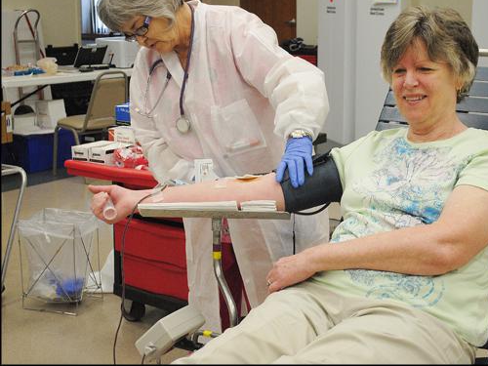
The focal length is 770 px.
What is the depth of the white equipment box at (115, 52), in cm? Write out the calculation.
Endpoints: (96, 44), (138, 44)
Real size ~ 27.7 cm
Size in pixels = 138 - 96 = 42 px
Distance = focal length * real size / size in pixels = 770 * 27.7 / 42 = 507.8 cm
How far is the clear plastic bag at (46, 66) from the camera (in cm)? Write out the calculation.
Endpoints: (36, 65), (58, 65)
Real size ~ 14.3 cm
Size in pixels = 58 - 36 = 22 px
Distance = focal length * real size / size in pixels = 770 * 14.3 / 22 = 500.5 cm
